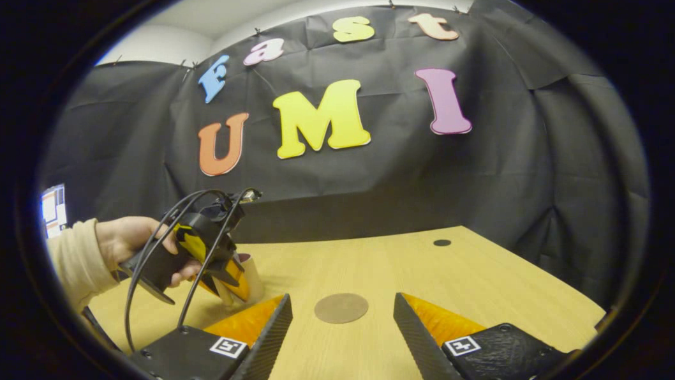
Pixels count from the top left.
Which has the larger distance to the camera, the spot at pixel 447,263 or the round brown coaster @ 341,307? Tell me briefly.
Looks like the spot at pixel 447,263.
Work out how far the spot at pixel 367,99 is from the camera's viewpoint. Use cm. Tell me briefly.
64.7 cm or so.
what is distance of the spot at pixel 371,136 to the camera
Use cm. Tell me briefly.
Roughly 64.9 cm from the viewpoint.
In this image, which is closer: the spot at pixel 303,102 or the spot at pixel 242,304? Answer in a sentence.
The spot at pixel 242,304 is nearer the lens.
